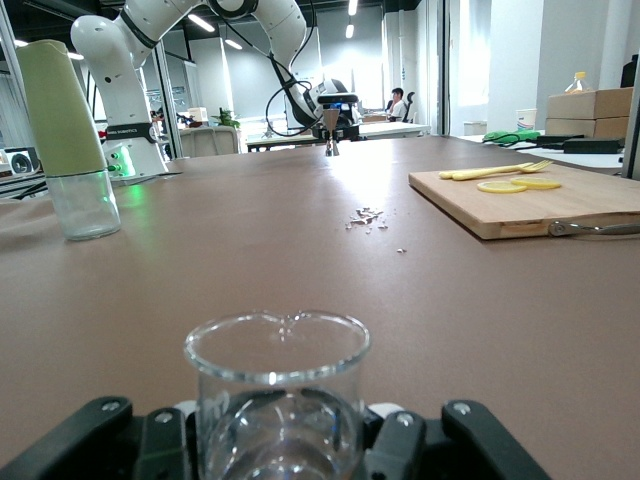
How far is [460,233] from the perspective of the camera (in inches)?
15.47

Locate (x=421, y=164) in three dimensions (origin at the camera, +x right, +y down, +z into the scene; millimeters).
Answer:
(228, -178, 892)

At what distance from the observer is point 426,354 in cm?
20.3

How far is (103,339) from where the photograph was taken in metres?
0.247

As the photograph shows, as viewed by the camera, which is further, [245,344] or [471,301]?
[471,301]

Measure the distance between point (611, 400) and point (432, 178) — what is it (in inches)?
18.50

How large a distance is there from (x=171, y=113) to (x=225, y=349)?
5.714ft

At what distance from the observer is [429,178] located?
0.600 m

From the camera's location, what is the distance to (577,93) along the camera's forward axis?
104.9 cm

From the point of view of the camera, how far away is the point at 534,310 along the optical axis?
0.776 ft

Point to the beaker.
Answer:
(275, 386)

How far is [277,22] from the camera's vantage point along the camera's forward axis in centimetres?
93.8

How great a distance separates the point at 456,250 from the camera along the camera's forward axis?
34.7 centimetres

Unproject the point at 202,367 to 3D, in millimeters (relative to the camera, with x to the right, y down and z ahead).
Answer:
(-37, 39, 118)

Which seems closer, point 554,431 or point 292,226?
point 554,431

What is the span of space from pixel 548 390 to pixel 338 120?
904 mm

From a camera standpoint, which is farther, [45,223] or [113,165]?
[113,165]

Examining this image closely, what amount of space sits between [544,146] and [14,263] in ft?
3.699
